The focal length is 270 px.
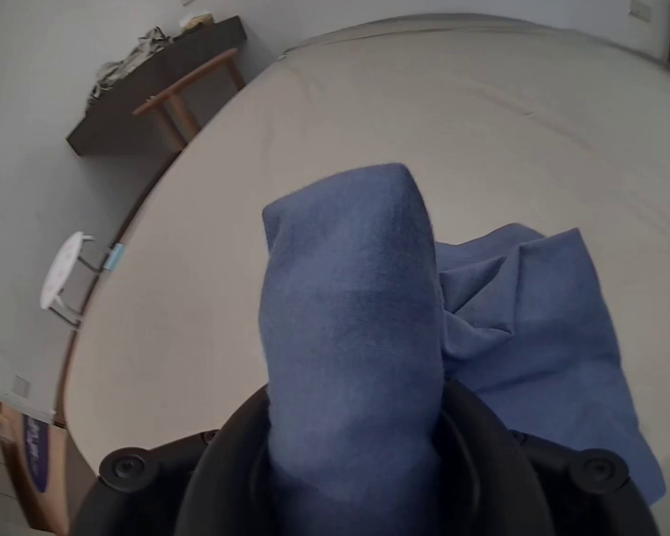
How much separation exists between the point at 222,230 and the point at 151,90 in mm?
876

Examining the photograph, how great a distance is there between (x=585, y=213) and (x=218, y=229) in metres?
0.38

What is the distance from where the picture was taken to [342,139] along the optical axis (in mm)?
321

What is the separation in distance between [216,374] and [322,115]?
378 mm

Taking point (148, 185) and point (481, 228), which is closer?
point (481, 228)

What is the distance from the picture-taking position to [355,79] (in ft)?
1.45

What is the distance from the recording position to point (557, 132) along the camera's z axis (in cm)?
22.8

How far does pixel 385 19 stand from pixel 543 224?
1205 mm

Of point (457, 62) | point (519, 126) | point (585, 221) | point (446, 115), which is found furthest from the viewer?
point (457, 62)

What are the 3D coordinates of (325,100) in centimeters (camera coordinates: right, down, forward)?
(-2.3, -29.2, 41.1)

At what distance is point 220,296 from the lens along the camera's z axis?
23.7cm

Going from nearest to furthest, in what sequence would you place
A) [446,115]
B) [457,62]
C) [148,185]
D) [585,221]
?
[585,221] → [446,115] → [457,62] → [148,185]

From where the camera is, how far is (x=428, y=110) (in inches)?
12.31

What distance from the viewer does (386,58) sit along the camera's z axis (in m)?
0.49

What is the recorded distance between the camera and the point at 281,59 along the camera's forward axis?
767mm

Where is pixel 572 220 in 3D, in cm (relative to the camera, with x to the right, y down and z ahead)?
(20.7, -3.9, 17.0)

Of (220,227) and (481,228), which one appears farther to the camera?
(220,227)

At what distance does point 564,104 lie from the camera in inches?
10.05

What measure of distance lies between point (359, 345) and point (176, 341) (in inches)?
9.19

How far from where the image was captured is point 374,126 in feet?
1.04

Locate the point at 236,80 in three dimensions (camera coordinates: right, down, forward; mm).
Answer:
(-427, -749, 875)

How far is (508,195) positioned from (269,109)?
0.46 metres

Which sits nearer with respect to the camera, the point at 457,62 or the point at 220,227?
the point at 220,227
